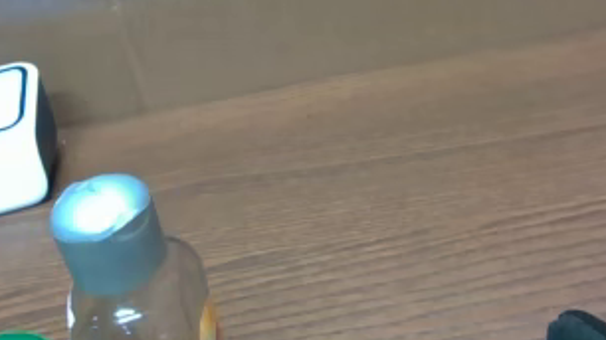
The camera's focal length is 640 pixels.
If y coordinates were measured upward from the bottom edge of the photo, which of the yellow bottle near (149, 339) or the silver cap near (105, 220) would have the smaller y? The yellow bottle
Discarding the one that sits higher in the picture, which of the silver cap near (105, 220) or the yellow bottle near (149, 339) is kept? The yellow bottle
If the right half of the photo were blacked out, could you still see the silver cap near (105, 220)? Yes
